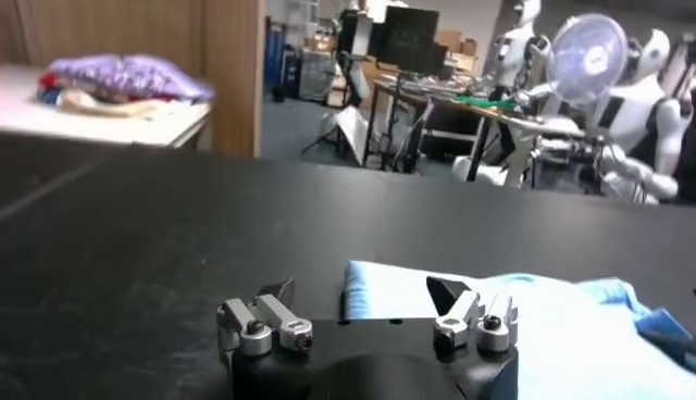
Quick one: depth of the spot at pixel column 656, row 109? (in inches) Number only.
63.6
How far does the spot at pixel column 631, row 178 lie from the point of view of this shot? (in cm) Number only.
157.0
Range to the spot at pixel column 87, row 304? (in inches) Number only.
9.4
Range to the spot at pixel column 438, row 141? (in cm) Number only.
388.1
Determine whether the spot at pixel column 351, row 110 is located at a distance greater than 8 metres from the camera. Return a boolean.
False
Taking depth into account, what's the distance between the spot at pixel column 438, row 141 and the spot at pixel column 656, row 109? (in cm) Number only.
231.8
